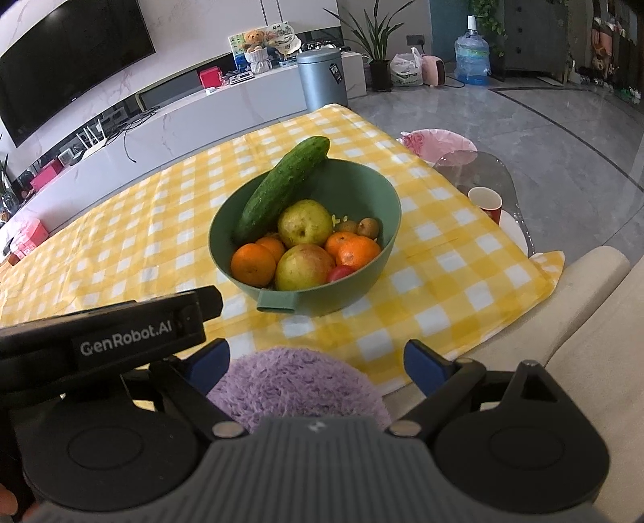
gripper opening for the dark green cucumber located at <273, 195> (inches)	1.5
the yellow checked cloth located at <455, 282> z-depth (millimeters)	298
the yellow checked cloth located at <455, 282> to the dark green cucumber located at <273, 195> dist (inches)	8.6
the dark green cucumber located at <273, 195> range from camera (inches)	12.8
